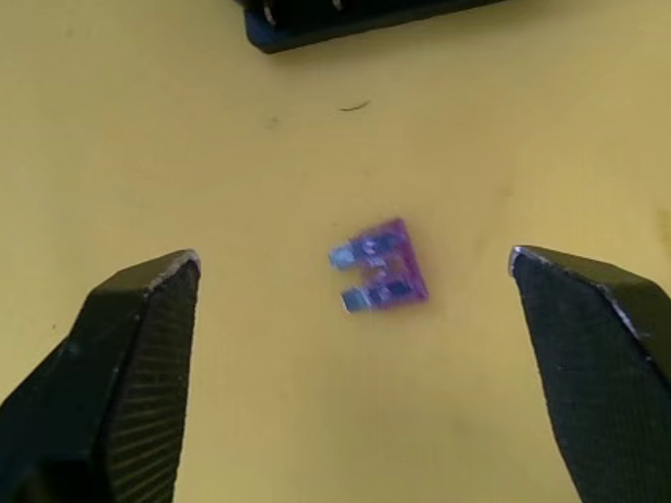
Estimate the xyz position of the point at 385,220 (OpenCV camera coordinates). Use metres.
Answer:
(0.011, -0.007, 0.135)

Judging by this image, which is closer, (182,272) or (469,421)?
(182,272)

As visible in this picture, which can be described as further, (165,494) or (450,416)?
(450,416)

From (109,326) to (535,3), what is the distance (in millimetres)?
104

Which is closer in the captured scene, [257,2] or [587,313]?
[587,313]

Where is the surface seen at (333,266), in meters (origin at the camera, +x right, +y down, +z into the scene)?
(-0.001, 0.003, 0.138)

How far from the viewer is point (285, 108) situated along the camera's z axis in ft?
0.46

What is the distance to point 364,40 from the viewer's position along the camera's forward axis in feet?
0.44

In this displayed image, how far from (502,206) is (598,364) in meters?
0.06

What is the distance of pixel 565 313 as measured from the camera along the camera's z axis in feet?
0.30

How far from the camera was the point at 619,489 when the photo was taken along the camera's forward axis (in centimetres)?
7.5

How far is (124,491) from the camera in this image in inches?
2.53

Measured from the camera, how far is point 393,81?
0.435 feet

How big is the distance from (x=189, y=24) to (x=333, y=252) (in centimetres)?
6.5

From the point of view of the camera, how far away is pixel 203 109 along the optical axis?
0.14 m

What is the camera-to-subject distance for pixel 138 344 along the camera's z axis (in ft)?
0.23

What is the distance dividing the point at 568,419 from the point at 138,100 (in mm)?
117

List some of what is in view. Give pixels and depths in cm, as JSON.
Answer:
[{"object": "flat purple-grey blade fuse", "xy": [385, 268], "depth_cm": 13.4}]
